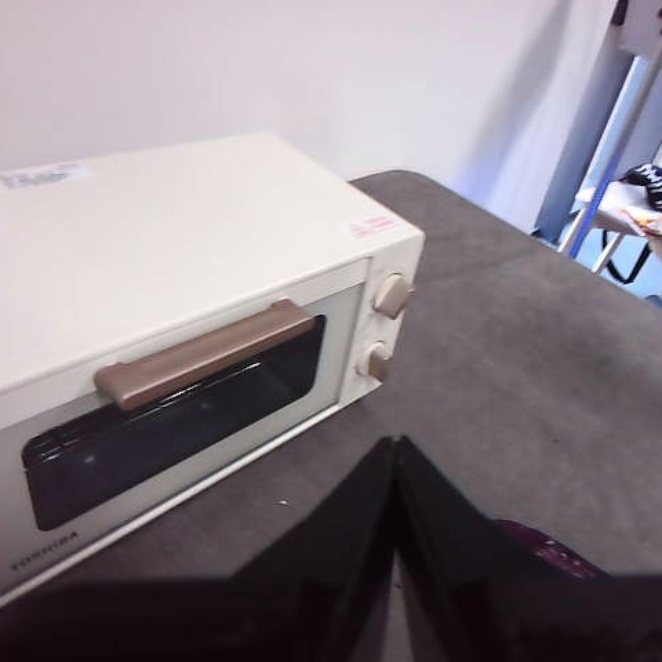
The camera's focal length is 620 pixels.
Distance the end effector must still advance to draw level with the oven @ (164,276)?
27.5 cm from the fingertips.

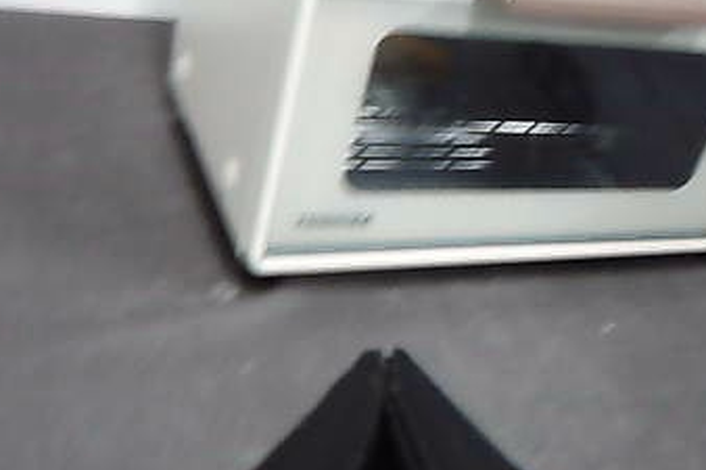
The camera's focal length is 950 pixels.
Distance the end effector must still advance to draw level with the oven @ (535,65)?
35.1 cm from the fingertips.

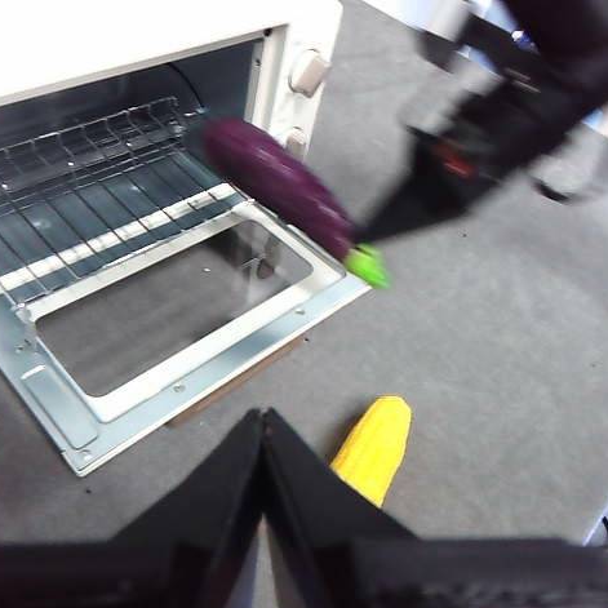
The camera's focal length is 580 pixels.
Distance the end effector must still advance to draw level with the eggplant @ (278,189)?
26.5 cm from the fingertips.

